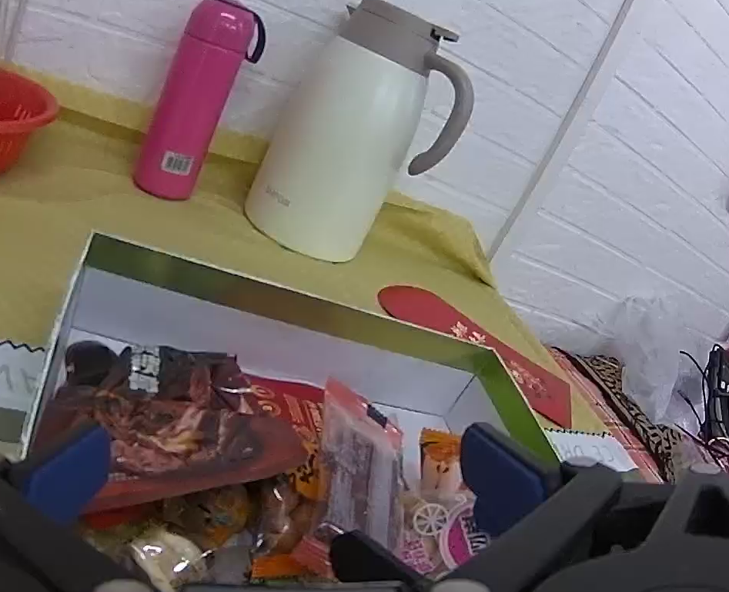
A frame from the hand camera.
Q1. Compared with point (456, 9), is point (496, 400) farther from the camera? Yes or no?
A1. no

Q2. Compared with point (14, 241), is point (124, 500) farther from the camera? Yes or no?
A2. no

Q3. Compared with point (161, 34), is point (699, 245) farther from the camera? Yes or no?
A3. yes

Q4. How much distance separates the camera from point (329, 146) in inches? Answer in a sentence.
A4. The camera is 20.8 inches from point (329, 146).

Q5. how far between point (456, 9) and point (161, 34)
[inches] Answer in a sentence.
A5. That's roughly 13.0 inches.

